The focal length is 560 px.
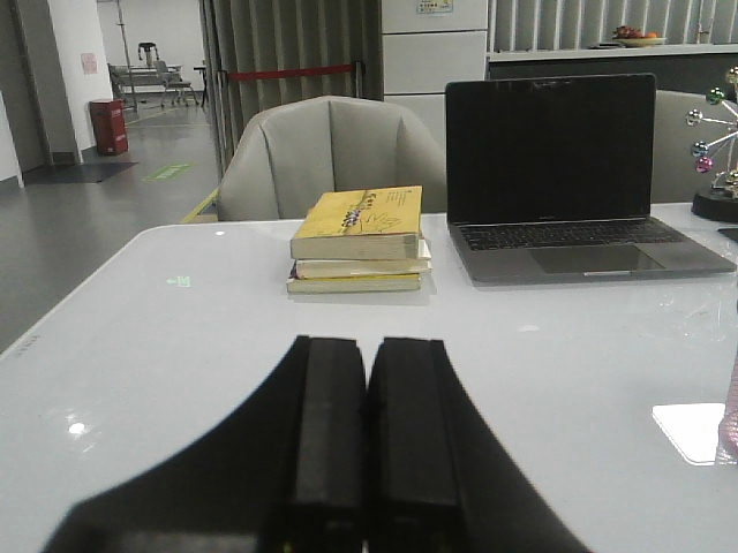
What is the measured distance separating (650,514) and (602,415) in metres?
0.095

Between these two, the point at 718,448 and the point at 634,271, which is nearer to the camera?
the point at 718,448

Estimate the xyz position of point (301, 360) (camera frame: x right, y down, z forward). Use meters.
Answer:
(-0.013, 0.020, 0.106)

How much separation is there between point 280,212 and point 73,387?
705 millimetres

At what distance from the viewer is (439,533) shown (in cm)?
6.7

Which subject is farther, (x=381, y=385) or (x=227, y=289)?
(x=227, y=289)

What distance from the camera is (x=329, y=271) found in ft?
2.120

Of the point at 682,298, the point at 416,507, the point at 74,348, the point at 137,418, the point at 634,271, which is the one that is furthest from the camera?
the point at 634,271

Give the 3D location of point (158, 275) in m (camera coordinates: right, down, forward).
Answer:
(-0.268, 0.032, 0.719)

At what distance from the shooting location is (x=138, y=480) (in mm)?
65

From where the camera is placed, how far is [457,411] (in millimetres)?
90

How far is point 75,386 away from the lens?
49.3 centimetres

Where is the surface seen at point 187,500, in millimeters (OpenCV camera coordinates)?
(-20, 27, 62)

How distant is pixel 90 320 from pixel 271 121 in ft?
2.114

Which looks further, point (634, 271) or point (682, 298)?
point (634, 271)

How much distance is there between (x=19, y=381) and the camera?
50.3 centimetres

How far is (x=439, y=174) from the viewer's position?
1.118 metres

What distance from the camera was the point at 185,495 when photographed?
0.063 metres

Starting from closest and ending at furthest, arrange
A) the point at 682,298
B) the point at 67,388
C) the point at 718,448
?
the point at 718,448, the point at 67,388, the point at 682,298

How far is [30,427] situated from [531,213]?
26.37 inches

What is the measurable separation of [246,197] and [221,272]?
0.394 meters

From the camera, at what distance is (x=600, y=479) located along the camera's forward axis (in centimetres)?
36.4

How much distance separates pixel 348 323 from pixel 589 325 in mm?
238
